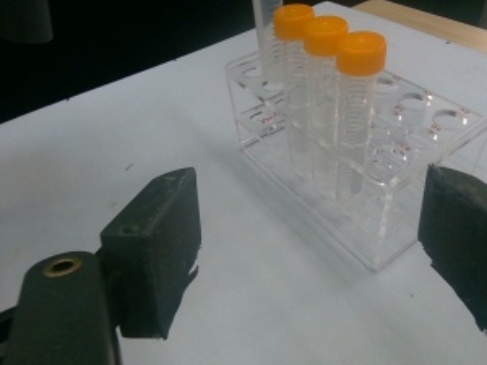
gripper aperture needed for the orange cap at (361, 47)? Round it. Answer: 2 centimeters
